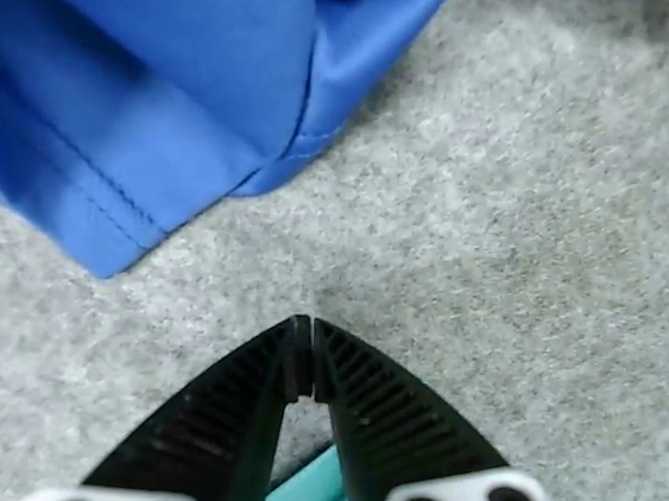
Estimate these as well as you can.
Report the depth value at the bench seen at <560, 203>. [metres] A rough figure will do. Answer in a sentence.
The distance between the lens and the bench seen at <560, 203> is 0.13 metres.

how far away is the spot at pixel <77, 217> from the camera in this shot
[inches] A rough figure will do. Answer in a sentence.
The z-distance from the camera to the spot at pixel <77, 217> is 5 inches.

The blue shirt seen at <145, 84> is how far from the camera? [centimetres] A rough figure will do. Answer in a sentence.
The camera is separated from the blue shirt seen at <145, 84> by 11 centimetres.

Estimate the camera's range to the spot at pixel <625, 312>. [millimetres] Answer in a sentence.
Along the camera's viewing axis, the spot at pixel <625, 312> is 145 millimetres out.

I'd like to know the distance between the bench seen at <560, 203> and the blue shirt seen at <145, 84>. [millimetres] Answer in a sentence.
The distance separating the bench seen at <560, 203> and the blue shirt seen at <145, 84> is roughly 98 millimetres.

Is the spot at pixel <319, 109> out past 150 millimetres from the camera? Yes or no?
no

